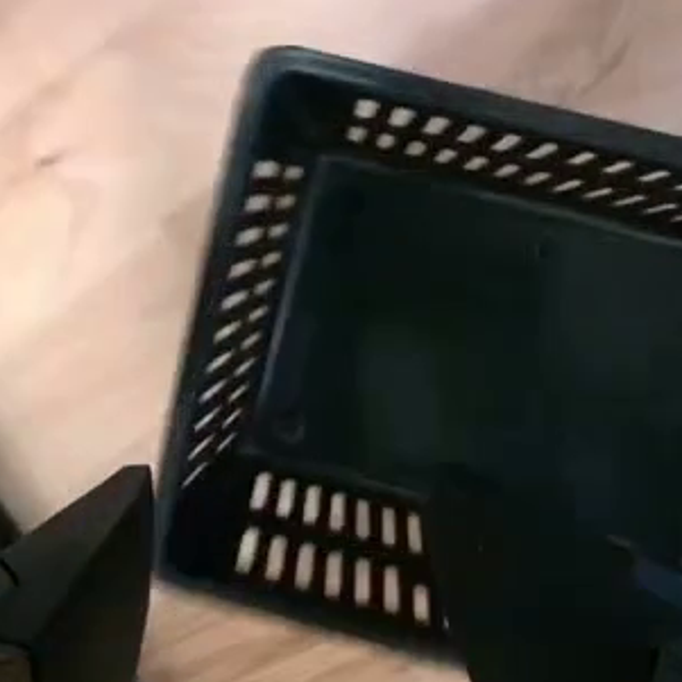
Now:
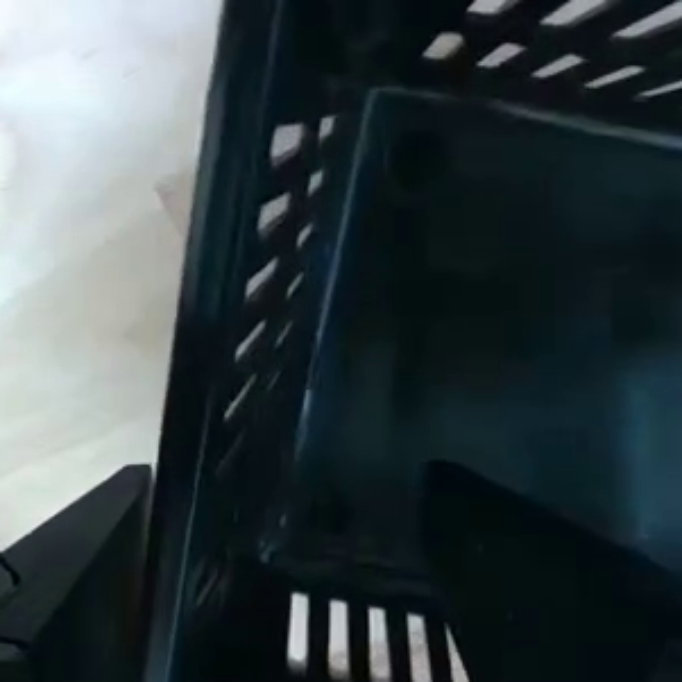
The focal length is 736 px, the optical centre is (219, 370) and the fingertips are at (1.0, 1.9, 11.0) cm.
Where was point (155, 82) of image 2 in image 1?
[163, 159]
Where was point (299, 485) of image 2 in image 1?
[264, 403]
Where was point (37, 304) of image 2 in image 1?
[90, 303]
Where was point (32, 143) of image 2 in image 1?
[87, 202]
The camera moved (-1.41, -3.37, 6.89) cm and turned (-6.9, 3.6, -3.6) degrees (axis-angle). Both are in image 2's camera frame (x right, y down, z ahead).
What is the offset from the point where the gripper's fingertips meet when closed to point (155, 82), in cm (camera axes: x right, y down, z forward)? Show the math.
Match in image 1: (163, 159)
Lens distortion: small
Without the rotation = (163, 159) rotated by (6.9, -3.6, 3.6) degrees = (130, 53)
Parallax in y = 53 − 82 = -29 px
Pixels from centre = 53 − 370 = -317 px
Depth = (focal length × move down − pixels from centre × move ahead) ÷ parallax = (736 × (-3.37) − (-317) × 6.89) ÷ (-29) = (-2480.32 − (-2184.13)) ÷ (-29) = -296.19 ÷ (-29) = 10.2 cm
Right of the camera = (x − centre x) × depth ÷ focal length = (155 − 219) × 10.2 ÷ 736 = -0.9 cm
Down from the camera = (y − centre y) × depth ÷ focal length = (82 − 370) × 10.2 ÷ 736 = -4.0 cm
From the fingertips = (right, down, depth) − fingertips = (-0.9, -4.0, 10.2) − (1.0, 1.9, 11.0) = (-1.9, -5.9, -0.8) cm
Between the fingers? no
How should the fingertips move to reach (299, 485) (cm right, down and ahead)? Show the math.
Match in image 1: (264, 403)
Lens distortion: small
Without the rotation = (264, 403) rotated by (6.9, -3.6, 3.6) degrees = (218, 316)
Parallax in y = 316 − 485 = -169 px
Pixels from centre = 316 − 370 = -54 px
Depth = (focal length × move down − pixels from centre × move ahead) ÷ parallax = (736 × (-3.37) − (-54) × 6.89) ÷ (-169) = (-2480.32 − (-372.06)) ÷ (-169) = -2108.26 ÷ (-169) = 12.5 cm
Right of the camera = (x − centre x) × depth ÷ focal length = (299 − 219) × 12.5 ÷ 736 = 1.4 cm
Down from the camera = (y − centre y) × depth ÷ focal length = (485 − 370) × 12.5 ÷ 736 = 2.0 cm
From the fingertips = (right, down, depth) − fingertips = (1.4, 2.0, 12.5) − (1.0, 1.9, 11.0) = (0.4, 0.1, 1.5) cm
Between the fingers? maybe
